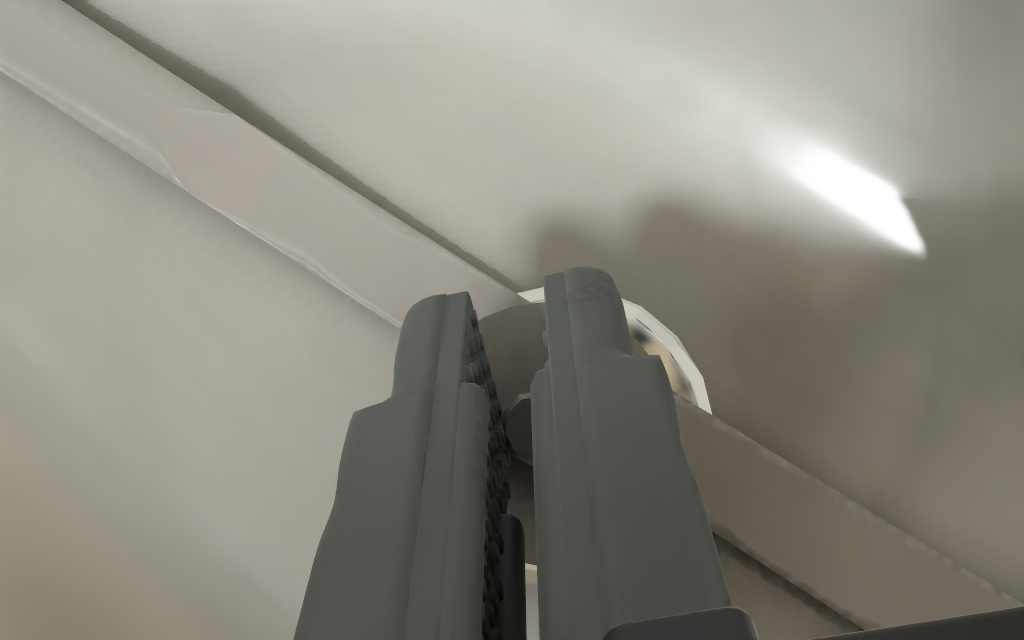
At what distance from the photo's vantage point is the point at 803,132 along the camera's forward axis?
0.176 metres

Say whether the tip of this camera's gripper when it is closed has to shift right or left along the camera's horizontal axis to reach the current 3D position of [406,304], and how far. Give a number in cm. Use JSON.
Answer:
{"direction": "left", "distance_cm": 2.3}

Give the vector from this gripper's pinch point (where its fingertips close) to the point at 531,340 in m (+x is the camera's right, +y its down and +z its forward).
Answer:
(0.001, -0.003, 0.011)

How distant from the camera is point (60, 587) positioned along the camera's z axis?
17.4cm

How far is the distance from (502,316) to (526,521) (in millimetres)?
35

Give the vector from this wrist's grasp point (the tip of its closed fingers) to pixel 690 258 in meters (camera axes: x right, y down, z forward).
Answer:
(0.032, -0.018, 0.031)

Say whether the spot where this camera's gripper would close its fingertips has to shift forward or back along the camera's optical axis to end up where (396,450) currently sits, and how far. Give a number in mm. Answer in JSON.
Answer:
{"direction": "back", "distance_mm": 42}

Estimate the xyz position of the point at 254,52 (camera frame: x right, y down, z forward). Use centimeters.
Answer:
(-5.3, -5.5, 19.8)

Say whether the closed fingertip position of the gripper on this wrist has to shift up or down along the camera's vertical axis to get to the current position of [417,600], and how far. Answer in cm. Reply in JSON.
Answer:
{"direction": "down", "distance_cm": 2.0}

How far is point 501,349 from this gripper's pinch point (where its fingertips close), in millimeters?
12

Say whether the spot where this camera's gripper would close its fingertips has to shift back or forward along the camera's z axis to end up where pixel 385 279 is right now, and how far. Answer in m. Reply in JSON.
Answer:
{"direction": "forward", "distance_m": 0.035}

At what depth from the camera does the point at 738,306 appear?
18.2cm

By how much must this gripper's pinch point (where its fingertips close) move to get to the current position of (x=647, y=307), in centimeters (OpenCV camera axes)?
(2.4, -0.8, 3.3)

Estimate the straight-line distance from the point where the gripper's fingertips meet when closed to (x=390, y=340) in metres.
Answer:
0.046

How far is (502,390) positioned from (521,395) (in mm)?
10

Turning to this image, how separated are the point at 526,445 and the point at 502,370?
17 millimetres

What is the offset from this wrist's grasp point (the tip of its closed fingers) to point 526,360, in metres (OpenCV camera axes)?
(0.001, 0.001, 0.010)

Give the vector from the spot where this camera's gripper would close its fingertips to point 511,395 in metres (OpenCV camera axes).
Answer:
(-0.002, 0.007, 0.010)

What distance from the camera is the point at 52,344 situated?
0.191 m

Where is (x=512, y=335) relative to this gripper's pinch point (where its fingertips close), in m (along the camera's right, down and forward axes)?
(-0.002, -0.003, 0.011)
